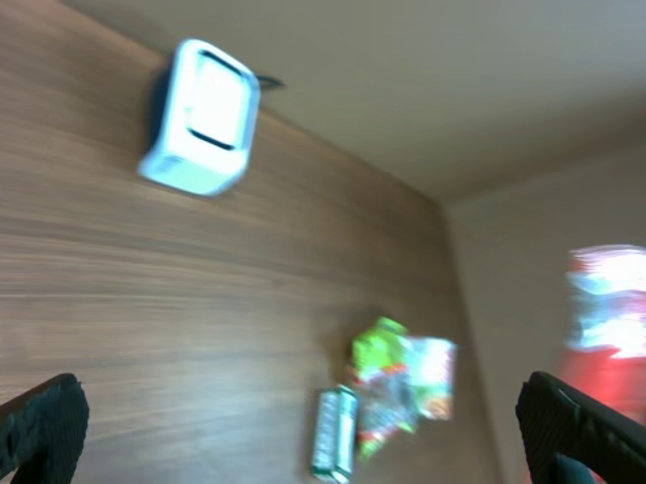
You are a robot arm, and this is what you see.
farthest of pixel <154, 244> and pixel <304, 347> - pixel <304, 347>
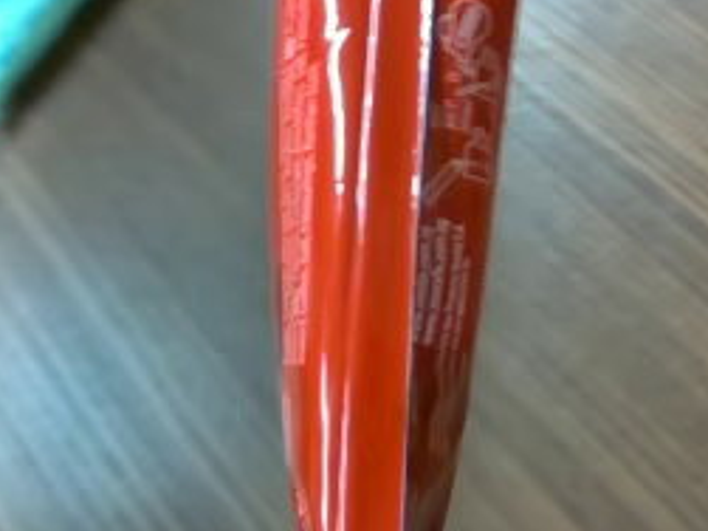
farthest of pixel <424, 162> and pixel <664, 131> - pixel <664, 131>
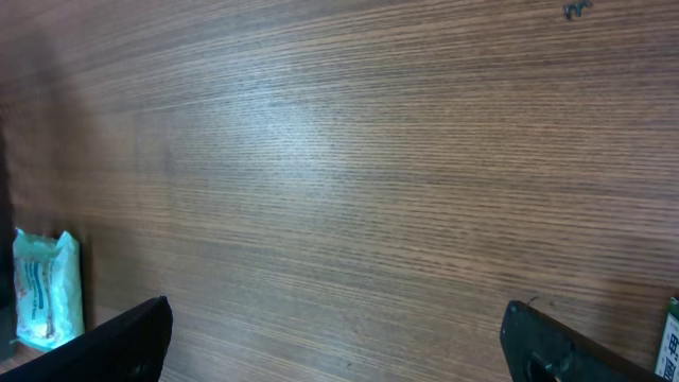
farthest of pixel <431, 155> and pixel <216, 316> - pixel <216, 316>
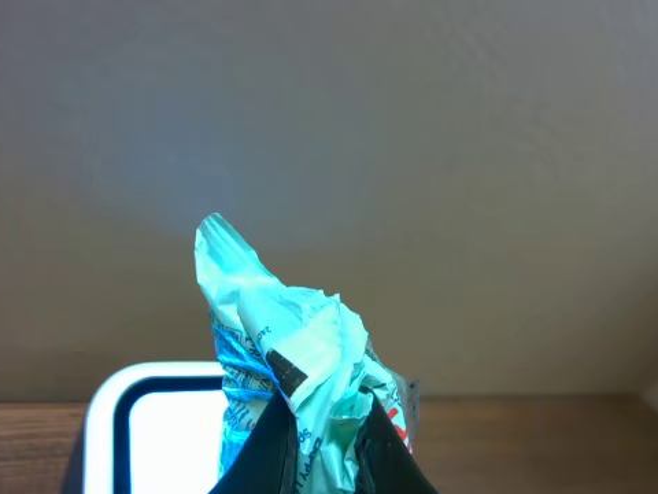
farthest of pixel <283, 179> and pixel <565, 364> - pixel <565, 364>
